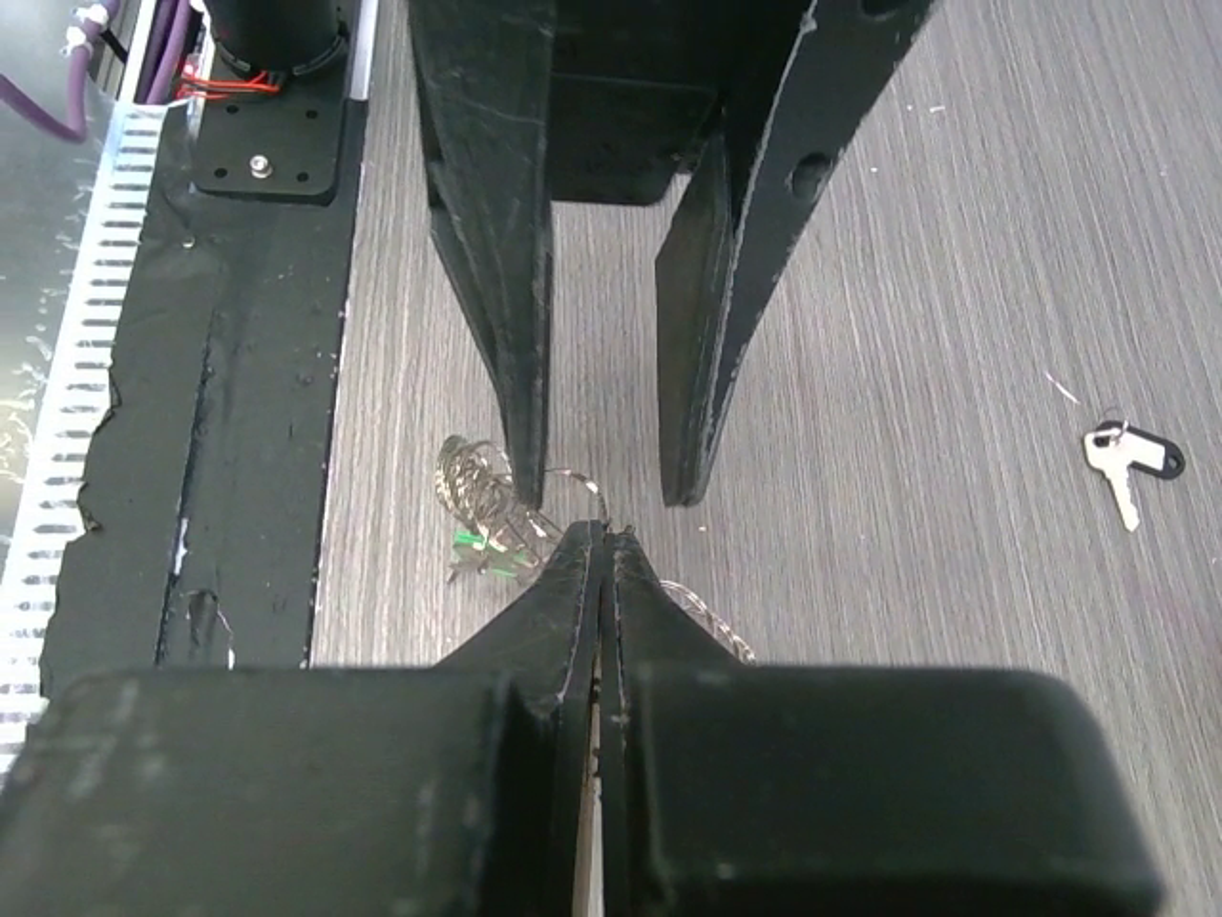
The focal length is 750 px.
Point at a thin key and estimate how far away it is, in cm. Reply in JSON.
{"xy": [1110, 457], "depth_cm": 38.0}
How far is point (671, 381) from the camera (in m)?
0.178
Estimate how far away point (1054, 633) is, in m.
0.350
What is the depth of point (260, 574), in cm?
32.1
